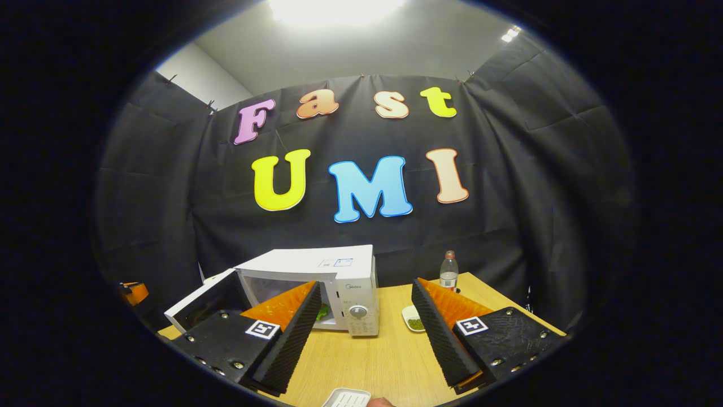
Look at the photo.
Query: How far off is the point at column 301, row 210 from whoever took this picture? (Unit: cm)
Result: 76.9 cm
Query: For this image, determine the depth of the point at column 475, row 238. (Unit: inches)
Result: 28.7 in
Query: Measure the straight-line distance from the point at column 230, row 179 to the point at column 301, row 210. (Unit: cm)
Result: 47.8 cm
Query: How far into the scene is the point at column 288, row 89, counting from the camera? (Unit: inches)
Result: 32.6 in
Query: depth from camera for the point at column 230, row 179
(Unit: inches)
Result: 30.4 in
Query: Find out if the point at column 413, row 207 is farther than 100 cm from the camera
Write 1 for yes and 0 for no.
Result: 0
